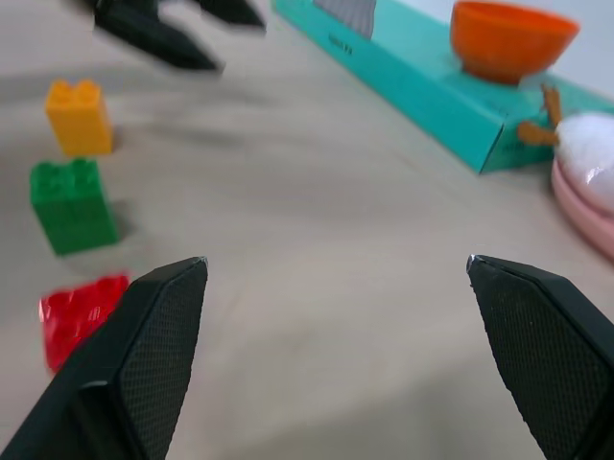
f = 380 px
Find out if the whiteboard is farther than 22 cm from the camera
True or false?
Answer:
No whiteboard in view, so I can't say.
How far does the camera sit from the spot at (447, 62)?
Answer:
36.1 cm.
Locate a red cube with one point.
Answer:
(77, 316)
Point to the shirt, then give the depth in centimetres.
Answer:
No shirt in view, so I can't say.
Could you estimate how much farther the spot at (405, 165) is from the camera than the spot at (597, 275)?
Answer:
7.3 cm.
